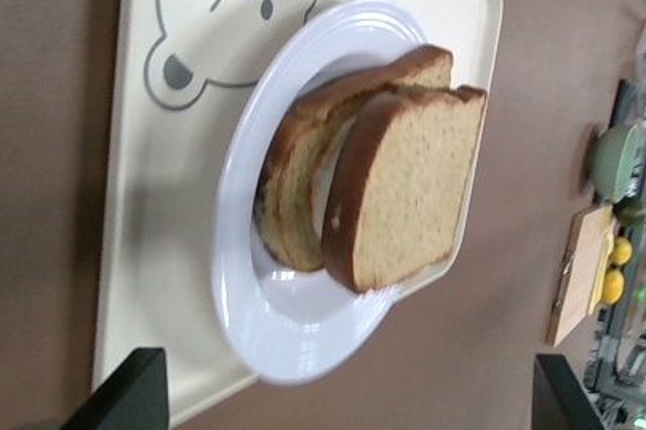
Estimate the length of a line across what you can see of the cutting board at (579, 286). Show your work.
Physical size ≈ 23.8 cm
Edge pixels: (570, 330), (598, 207)
Size in pixels = √((598 − 570)² + (330 − 207)²) = 126 px
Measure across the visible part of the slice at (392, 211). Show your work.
Physical size ≈ 10.6 cm
Edge pixels: (375, 288), (421, 90)
Size in pixels = √((421 − 375)² + (288 − 90)²) = 203 px
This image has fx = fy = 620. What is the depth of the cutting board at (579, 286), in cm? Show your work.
Distance = focal length × physical size / size in pixels = 620 × 23.8 / 126 = 117.1 cm
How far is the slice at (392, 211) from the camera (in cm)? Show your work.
Distance = focal length × physical size / size in pixels = 620 × 10.6 / 203 = 32.4 cm
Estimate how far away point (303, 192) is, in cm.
33.2
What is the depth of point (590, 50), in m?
0.90
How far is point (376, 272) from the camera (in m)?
0.32
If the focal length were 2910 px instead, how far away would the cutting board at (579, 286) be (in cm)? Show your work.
Distance = focal length × physical size / size in pixels = 2910 × 23.8 / 126 = 549.7 cm
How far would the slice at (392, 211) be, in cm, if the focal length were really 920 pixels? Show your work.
Distance = focal length × physical size / size in pixels = 920 × 10.6 / 203 = 48.0 cm
